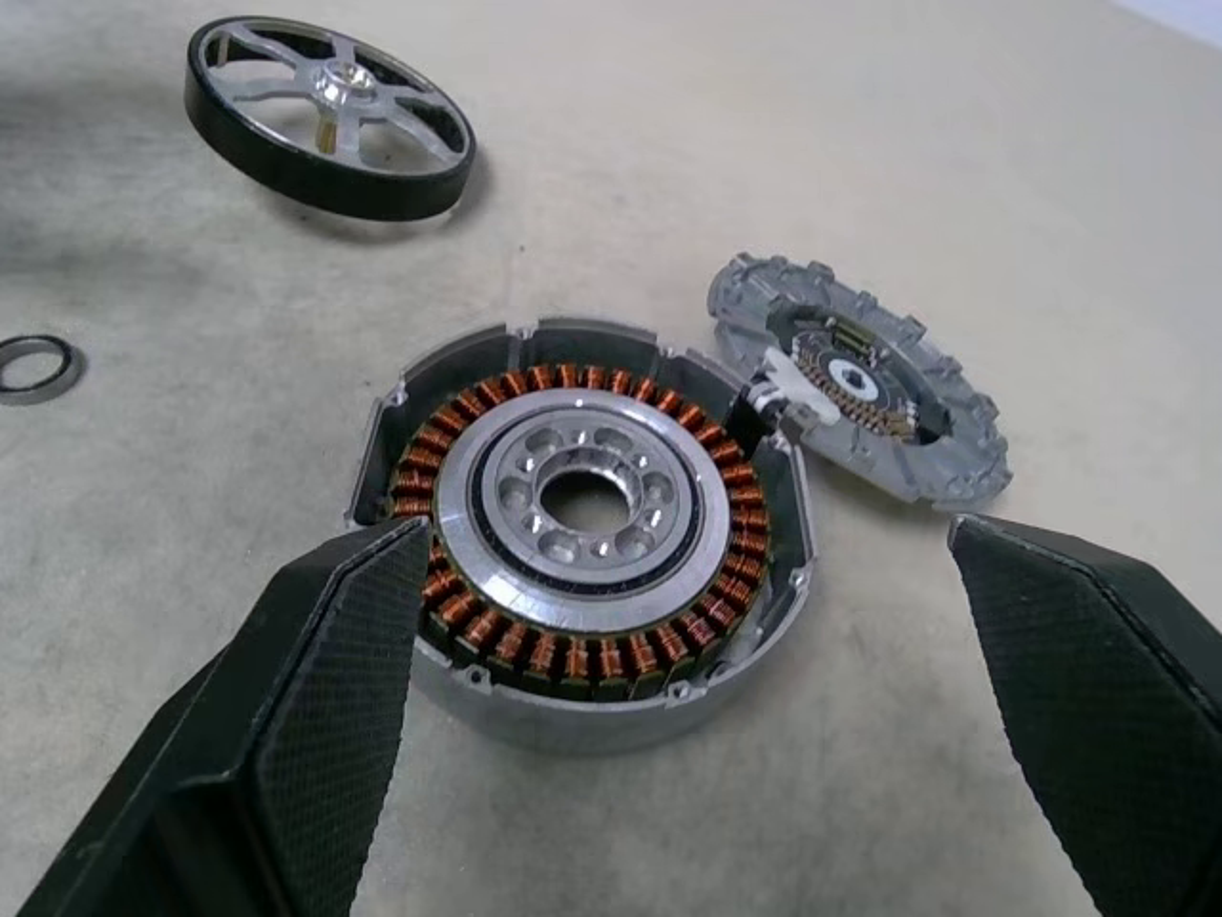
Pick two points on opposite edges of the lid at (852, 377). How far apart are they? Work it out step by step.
Physical size ≈ 9.2 cm
Endpoints: (710, 292), (1011, 473)
Apparent size = sqrt((1011 - 710)^2 + (473 - 292)^2) = 351 px
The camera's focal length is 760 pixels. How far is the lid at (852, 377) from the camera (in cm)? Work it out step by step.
Depth = focal length * physical size / apparent size = 760 * 9.2 / 351 = 19.9 cm
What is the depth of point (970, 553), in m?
0.095
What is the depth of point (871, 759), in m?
0.149
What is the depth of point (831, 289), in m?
0.225
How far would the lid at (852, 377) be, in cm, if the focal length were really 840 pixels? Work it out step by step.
Depth = focal length * physical size / apparent size = 840 * 9.2 / 351 = 22.0 cm
